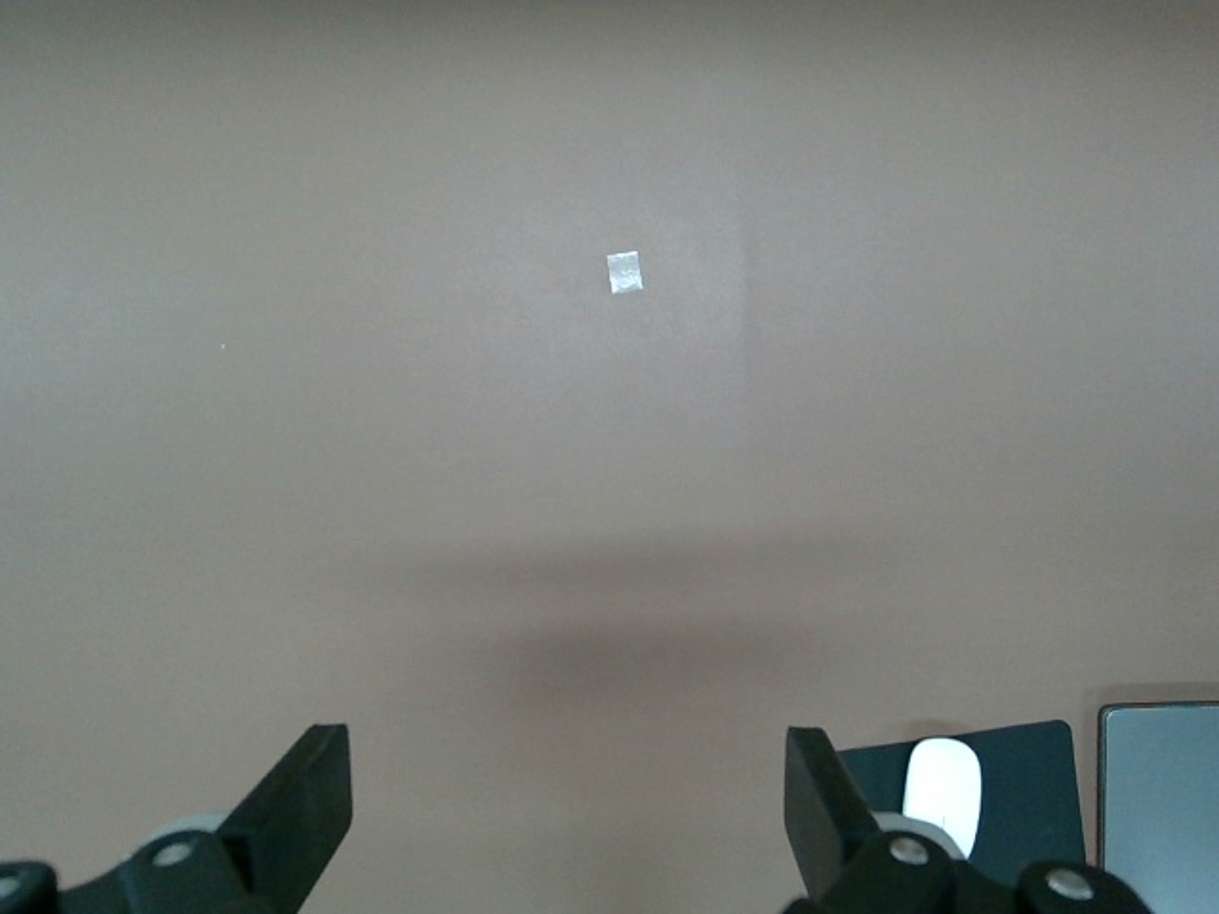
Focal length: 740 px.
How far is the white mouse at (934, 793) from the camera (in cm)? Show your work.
Physical size ~ 5.9 cm
Edge pixels: (906, 790), (979, 800)
Size in the image = sqrt((979 - 906)**2 + (800 - 790)**2) = 74 px
Distance from the camera = focal length * physical size / size in the image = 740 * 5.9 / 74 = 59.0 cm
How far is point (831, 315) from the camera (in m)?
0.566
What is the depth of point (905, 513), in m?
0.582
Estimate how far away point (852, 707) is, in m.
0.603
